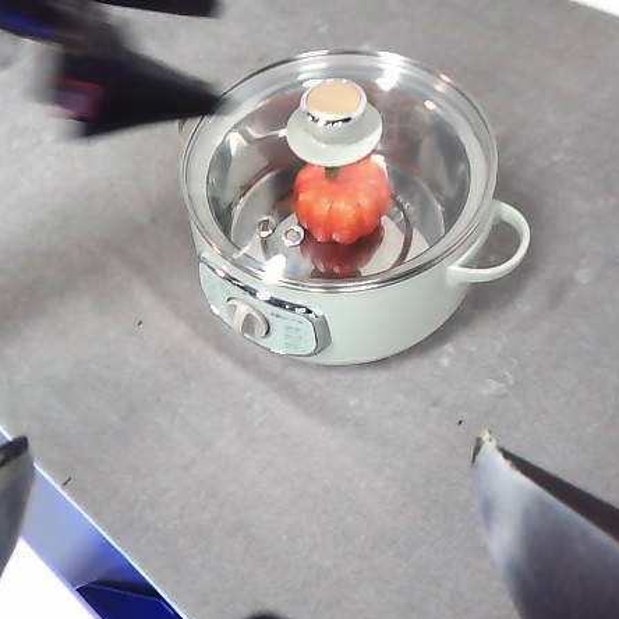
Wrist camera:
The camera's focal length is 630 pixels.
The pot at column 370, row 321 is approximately 24 cm in width.
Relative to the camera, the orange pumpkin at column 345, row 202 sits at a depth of 50 cm.
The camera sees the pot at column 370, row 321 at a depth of 46 cm.
